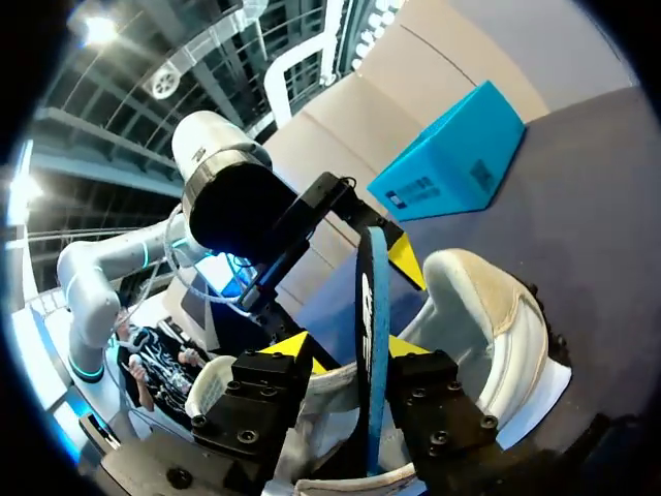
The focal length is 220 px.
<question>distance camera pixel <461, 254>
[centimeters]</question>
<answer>about 8.4 cm</answer>
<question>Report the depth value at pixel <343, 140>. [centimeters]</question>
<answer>about 185.8 cm</answer>
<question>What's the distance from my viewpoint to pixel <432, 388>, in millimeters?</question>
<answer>about 67 mm</answer>
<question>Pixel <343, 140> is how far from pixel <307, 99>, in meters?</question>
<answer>about 4.662 m</answer>
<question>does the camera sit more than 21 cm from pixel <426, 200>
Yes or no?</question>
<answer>yes</answer>
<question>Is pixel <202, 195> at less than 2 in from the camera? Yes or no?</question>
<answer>no</answer>
